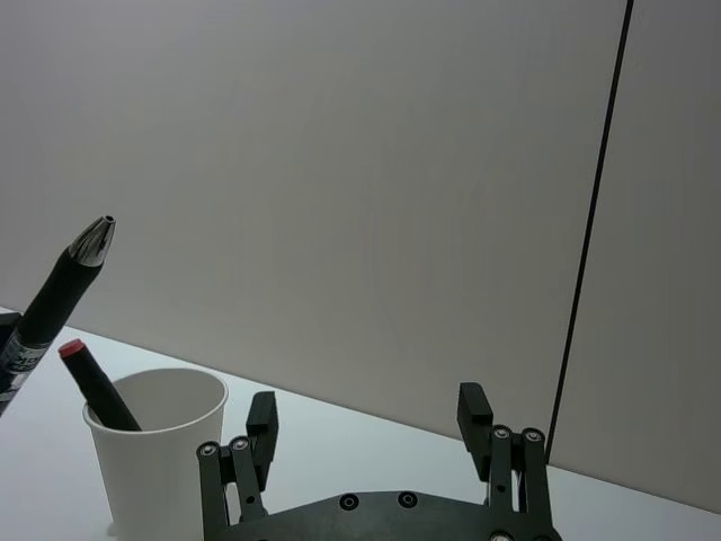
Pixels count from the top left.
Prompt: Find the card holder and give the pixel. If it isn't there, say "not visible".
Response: not visible

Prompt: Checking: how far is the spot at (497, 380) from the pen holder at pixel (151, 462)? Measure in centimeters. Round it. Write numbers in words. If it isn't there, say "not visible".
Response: Thirty-one centimetres.

